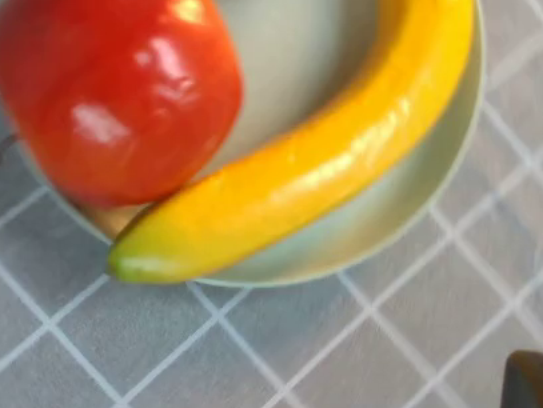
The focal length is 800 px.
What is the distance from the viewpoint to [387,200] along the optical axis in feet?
0.99

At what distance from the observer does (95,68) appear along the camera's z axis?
8.82 inches

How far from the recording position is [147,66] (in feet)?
0.74

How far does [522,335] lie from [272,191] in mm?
134

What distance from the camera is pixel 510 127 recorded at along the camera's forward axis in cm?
33.3

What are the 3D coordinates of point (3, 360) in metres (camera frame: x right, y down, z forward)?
(-0.094, 0.055, 0.280)

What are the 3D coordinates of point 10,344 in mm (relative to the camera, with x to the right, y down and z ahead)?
(-92, 50, 281)

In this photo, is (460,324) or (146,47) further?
(460,324)

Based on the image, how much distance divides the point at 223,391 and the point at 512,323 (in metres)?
0.12

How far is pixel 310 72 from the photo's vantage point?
313 mm

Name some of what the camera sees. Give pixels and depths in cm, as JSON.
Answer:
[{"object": "plate", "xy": [426, 199], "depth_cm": 29.9}, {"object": "banana", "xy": [332, 140], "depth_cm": 26.3}, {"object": "apple", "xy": [112, 74], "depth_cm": 22.4}]

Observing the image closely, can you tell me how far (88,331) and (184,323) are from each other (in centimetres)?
3.5

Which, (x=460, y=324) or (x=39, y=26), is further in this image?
(x=460, y=324)

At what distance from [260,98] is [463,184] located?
0.09 m

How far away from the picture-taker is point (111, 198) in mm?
241

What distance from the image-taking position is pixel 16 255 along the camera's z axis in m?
0.29

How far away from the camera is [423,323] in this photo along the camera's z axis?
1.031 feet
